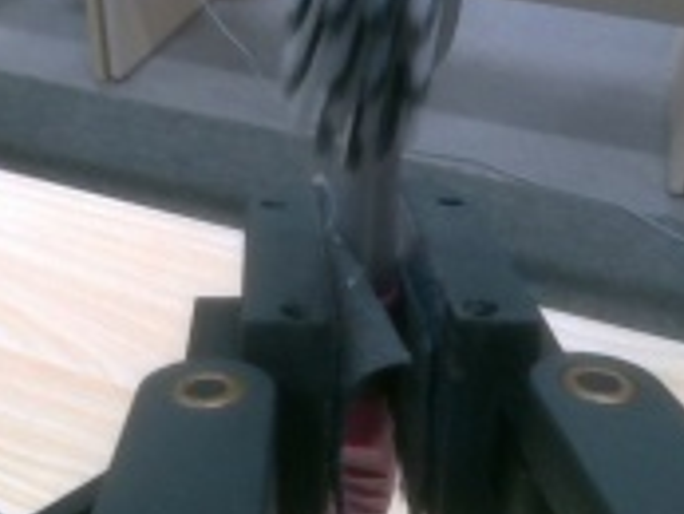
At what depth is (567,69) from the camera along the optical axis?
2.003 metres

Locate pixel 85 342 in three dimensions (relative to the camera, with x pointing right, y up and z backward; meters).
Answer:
(-0.118, -0.038, -0.388)

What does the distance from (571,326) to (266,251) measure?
0.351 m

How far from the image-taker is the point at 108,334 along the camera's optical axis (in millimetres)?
393

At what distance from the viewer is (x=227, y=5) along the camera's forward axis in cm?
212.0

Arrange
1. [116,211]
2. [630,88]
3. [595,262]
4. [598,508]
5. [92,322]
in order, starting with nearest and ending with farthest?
[598,508] → [92,322] → [116,211] → [595,262] → [630,88]

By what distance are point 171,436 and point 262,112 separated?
172.5 centimetres

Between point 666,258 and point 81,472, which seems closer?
point 81,472

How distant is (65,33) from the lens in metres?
1.967

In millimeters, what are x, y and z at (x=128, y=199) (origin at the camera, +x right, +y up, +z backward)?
(-385, 103, -1513)

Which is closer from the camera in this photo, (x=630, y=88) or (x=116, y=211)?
(x=116, y=211)

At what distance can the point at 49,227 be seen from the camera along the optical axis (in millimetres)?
447

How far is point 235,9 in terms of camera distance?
6.921ft

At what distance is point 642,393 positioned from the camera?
72mm

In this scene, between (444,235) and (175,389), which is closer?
(175,389)

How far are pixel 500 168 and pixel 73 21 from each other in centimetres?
109.1

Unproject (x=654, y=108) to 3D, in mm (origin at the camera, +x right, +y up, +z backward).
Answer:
(668, 323, -1887)

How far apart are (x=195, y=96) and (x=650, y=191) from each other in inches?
36.17

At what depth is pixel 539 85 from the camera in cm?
194.1

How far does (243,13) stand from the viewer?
208.6cm

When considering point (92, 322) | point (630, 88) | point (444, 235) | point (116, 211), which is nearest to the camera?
point (444, 235)

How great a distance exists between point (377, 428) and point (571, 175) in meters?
1.655

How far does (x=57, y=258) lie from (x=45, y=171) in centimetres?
121.0
